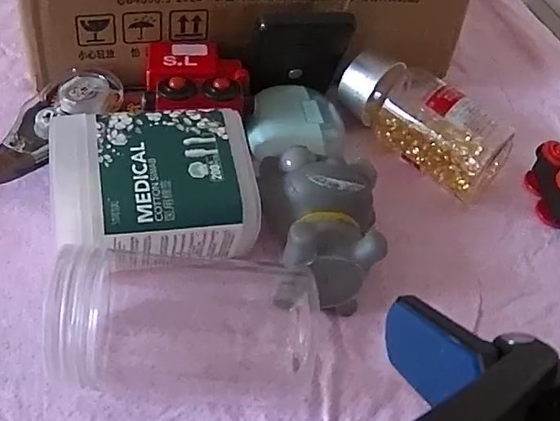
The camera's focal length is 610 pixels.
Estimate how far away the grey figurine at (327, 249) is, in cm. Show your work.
Physical span ≈ 6.9 cm
Opposite edges: (313, 152), (338, 314)
Span in the image = √((338 − 313)² + (314 − 152)²) = 164 px
Depth = focal length × physical span ÷ span in the image = 610 × 6.9 ÷ 164 = 25.7 cm
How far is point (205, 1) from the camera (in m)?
0.305
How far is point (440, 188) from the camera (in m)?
0.300
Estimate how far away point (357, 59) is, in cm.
31.3
